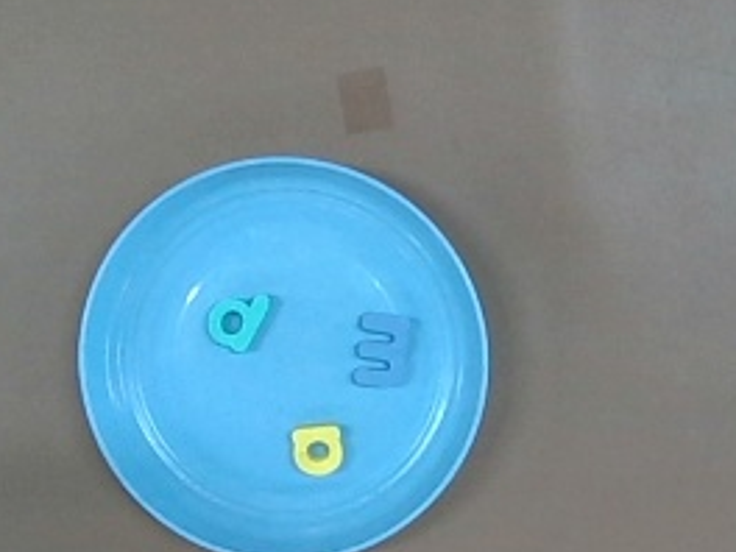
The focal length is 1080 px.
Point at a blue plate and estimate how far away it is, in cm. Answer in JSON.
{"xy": [282, 327], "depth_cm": 54.1}
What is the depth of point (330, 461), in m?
0.542
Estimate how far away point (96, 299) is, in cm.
51.9
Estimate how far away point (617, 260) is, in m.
0.543
